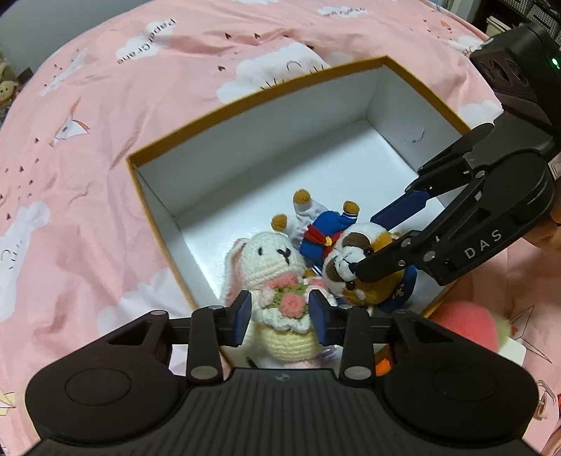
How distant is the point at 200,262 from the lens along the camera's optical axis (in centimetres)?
25.8

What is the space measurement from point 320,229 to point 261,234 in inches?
2.01

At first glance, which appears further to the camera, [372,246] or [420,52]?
[420,52]

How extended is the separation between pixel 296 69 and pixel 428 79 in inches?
8.15

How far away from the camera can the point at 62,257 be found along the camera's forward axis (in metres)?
0.210

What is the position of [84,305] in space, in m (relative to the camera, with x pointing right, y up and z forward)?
(-0.192, -0.069, 0.194)

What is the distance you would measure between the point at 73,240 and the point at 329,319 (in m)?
0.306

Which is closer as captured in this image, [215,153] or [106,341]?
[106,341]

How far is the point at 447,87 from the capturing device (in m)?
0.311

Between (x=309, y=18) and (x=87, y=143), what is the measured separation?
1.838 feet

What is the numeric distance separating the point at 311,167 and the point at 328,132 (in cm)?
6.0

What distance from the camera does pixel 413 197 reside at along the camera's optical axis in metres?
0.186

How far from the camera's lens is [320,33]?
34.9cm

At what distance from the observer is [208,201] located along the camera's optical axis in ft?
0.918

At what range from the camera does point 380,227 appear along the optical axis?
0.196 metres

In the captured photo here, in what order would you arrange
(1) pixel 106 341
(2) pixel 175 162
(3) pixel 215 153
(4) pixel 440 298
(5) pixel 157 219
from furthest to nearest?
(3) pixel 215 153 → (2) pixel 175 162 → (5) pixel 157 219 → (4) pixel 440 298 → (1) pixel 106 341

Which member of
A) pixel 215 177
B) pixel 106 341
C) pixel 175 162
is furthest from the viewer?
pixel 215 177

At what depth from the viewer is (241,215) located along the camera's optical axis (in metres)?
0.277

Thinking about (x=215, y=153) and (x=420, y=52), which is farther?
(x=420, y=52)

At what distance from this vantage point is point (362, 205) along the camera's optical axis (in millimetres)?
287

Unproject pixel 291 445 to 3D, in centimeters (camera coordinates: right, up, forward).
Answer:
(0.2, -4.0, 3.8)

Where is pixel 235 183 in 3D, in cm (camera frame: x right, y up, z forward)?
(-5.2, 5.7, 28.6)

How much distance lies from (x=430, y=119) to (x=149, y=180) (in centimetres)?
29.6
